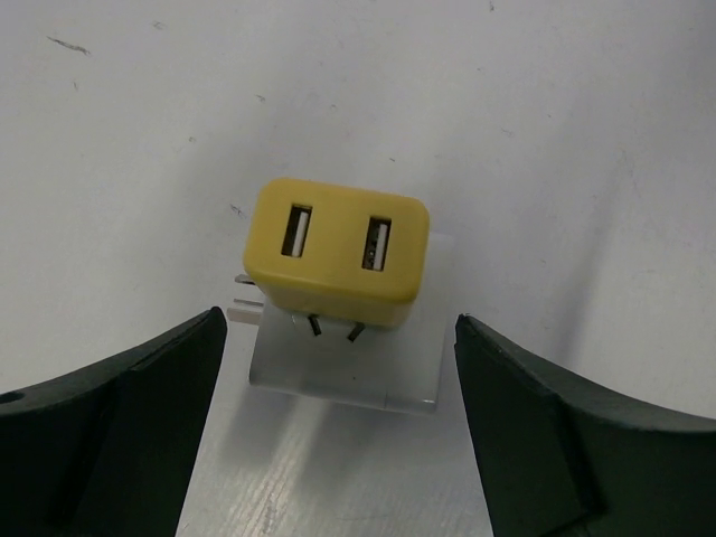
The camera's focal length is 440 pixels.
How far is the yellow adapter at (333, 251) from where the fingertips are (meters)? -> roughly 0.058 meters
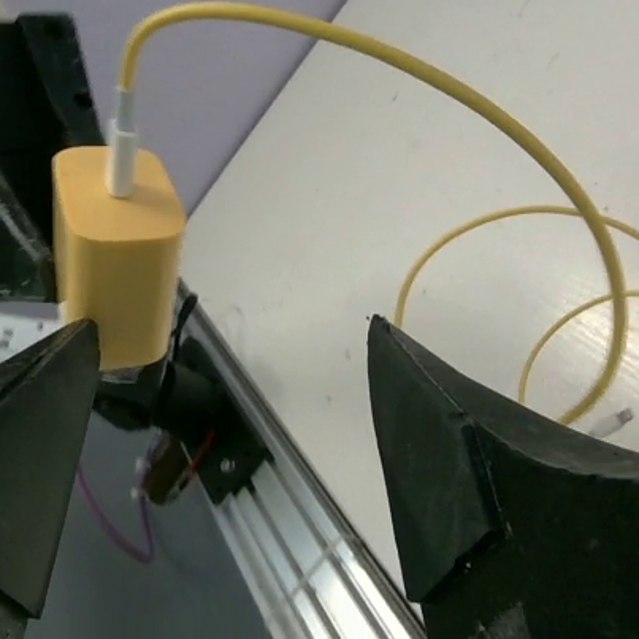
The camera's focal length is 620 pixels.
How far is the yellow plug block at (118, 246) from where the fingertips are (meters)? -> roughly 0.034 meters
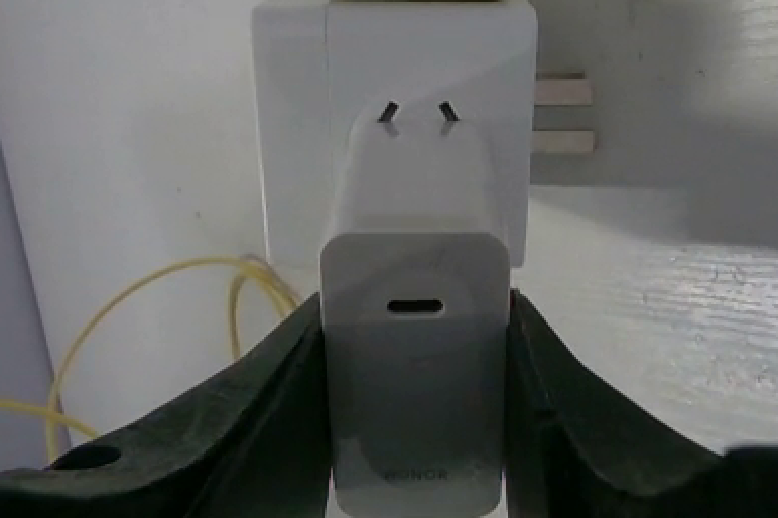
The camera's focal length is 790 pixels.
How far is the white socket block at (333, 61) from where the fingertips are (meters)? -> roughly 0.053 meters
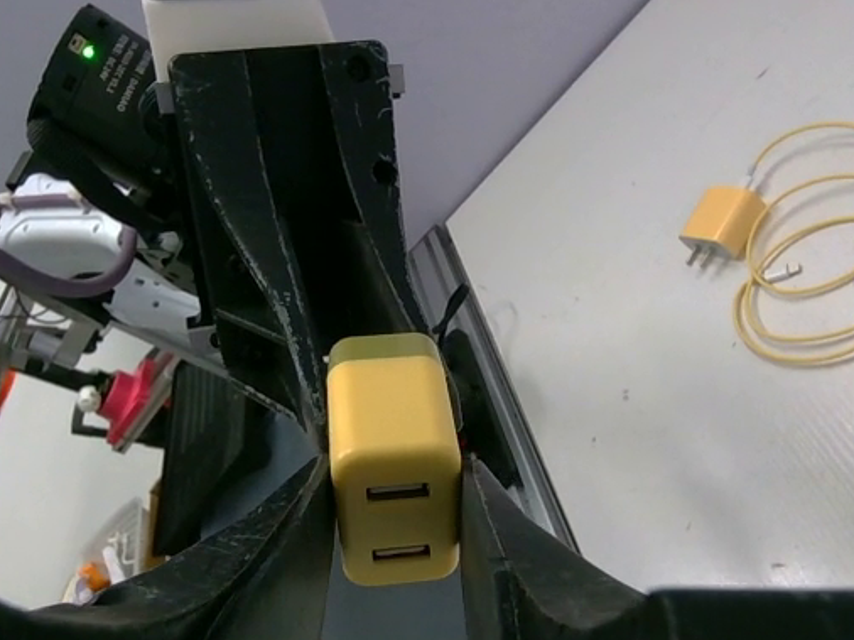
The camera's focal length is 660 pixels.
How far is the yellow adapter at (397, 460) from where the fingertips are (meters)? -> roughly 0.021 meters
